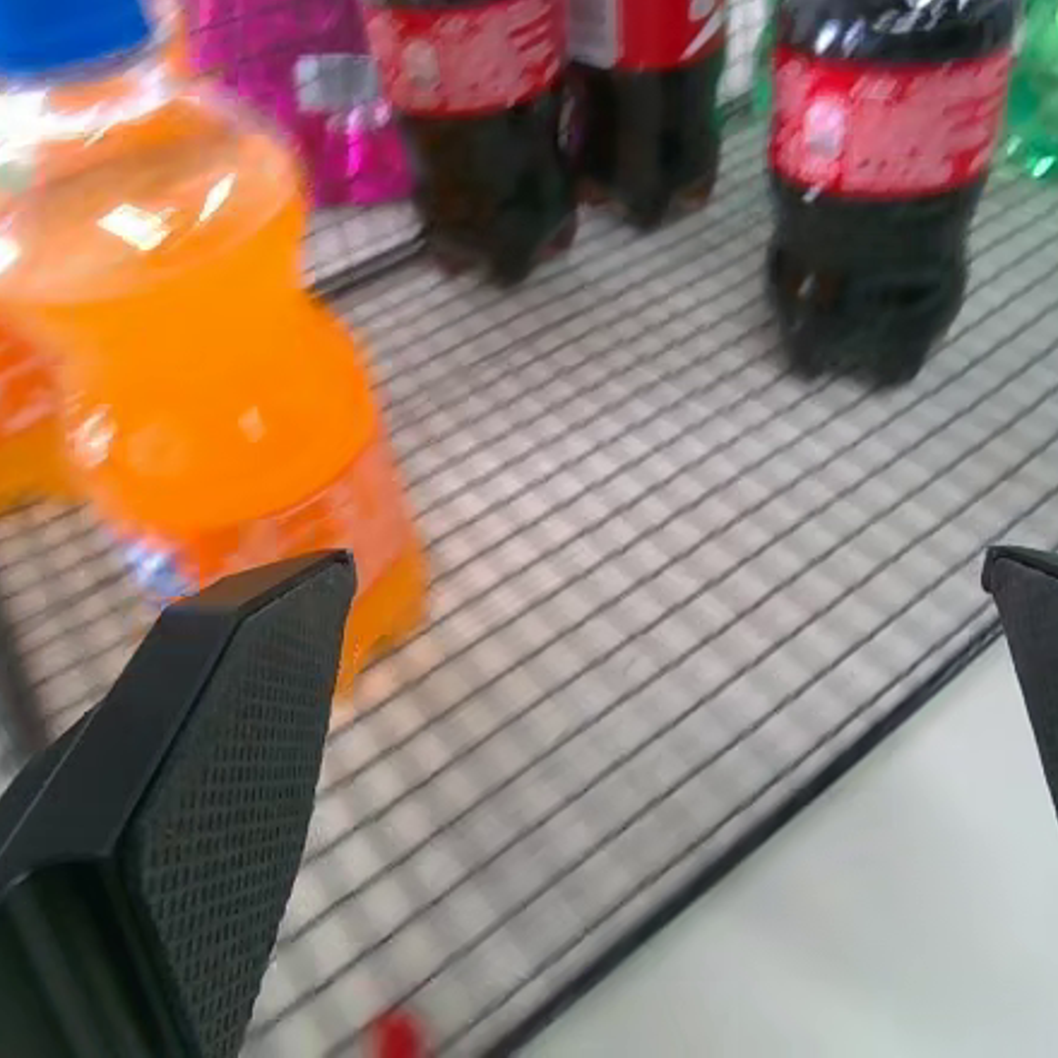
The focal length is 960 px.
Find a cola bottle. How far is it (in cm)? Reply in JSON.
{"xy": [898, 18], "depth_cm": 22.0}
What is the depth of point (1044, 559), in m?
0.095
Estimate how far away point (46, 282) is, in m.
0.148
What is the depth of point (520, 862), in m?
0.196
